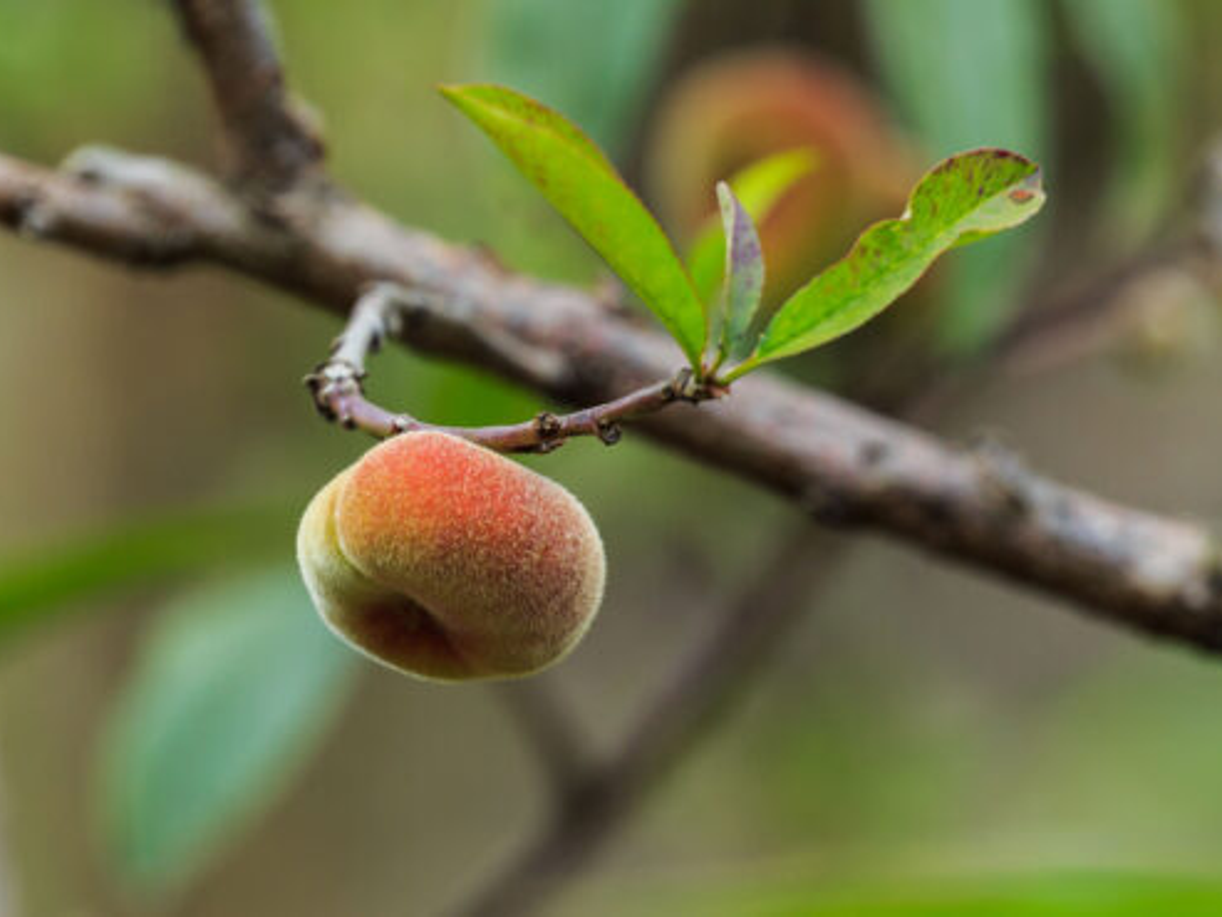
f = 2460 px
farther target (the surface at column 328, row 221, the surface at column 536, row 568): surface at column 328, row 221
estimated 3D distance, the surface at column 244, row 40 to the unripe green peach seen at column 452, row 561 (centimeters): 14.0
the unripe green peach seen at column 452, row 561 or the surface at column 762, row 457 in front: unripe green peach seen at column 452, row 561
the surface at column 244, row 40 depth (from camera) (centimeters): 44.5
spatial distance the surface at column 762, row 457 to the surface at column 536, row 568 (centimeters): 12.5
